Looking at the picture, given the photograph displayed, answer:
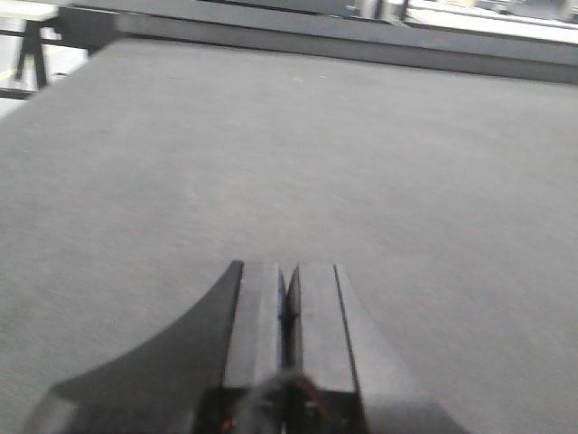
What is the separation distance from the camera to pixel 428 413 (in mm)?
67

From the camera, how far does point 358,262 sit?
0.337 m

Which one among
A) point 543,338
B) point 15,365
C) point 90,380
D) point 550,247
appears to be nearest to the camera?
point 90,380

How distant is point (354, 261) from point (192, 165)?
20.4cm

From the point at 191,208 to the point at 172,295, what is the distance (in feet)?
0.369

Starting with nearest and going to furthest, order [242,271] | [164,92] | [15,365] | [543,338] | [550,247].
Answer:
[242,271], [15,365], [543,338], [550,247], [164,92]

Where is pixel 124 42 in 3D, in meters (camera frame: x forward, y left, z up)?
(0.932, 0.319, 0.321)

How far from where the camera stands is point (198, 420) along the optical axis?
0.060 m

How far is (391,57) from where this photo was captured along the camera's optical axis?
0.980m

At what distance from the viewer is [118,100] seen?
2.005 feet

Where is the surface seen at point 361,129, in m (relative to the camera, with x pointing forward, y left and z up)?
(0.606, -0.113, 0.091)

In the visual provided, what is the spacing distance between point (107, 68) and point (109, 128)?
0.267 metres

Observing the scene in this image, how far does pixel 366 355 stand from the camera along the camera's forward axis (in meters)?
0.082

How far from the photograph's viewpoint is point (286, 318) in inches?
3.80

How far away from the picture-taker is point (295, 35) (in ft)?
3.261

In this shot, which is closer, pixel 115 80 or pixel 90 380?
pixel 90 380

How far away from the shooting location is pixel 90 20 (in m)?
0.982

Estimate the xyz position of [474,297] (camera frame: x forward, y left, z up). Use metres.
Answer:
(0.317, -0.138, -0.071)

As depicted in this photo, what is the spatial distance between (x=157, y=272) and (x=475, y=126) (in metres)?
0.564

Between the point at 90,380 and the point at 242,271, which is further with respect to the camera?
the point at 242,271

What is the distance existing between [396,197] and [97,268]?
0.279 meters

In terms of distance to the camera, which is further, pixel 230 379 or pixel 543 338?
pixel 543 338
